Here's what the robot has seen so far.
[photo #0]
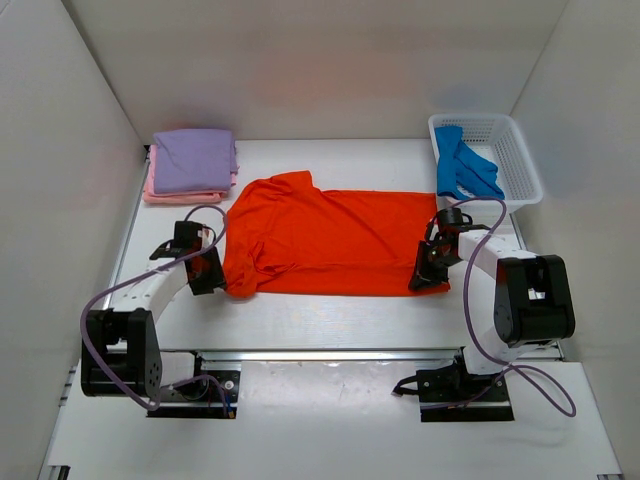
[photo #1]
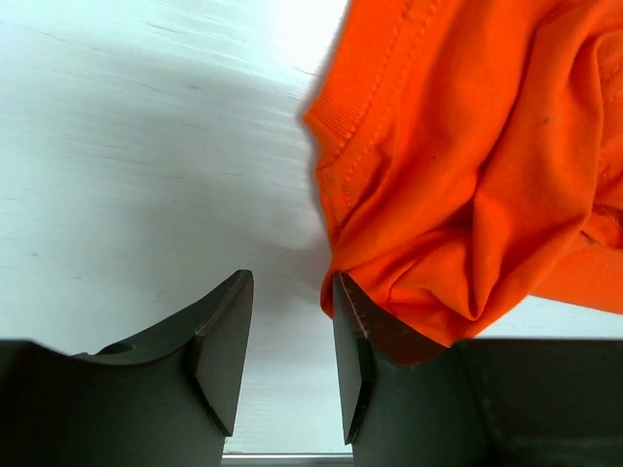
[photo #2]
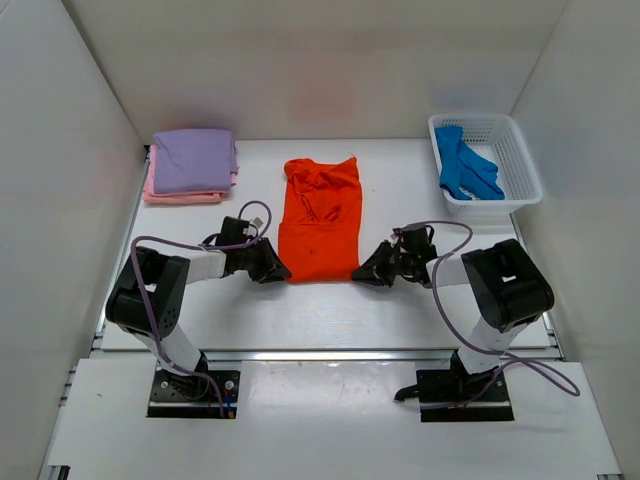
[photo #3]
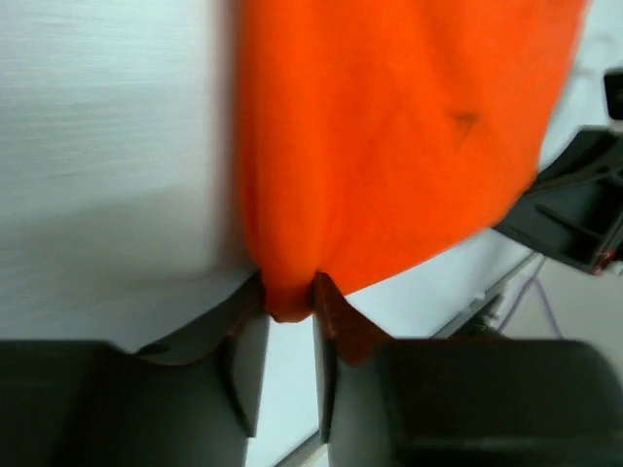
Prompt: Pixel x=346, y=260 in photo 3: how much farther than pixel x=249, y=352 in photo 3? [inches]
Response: 2.7 inches.

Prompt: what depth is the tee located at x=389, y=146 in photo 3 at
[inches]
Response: 6.3 inches.

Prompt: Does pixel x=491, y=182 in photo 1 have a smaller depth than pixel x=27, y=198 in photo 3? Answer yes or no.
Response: No.

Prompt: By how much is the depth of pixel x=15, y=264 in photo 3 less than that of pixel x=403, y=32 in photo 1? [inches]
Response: 1.7 inches.

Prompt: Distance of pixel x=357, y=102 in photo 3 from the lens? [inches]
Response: 5.4 inches.

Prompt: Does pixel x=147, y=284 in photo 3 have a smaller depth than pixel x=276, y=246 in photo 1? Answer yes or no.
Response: Yes.

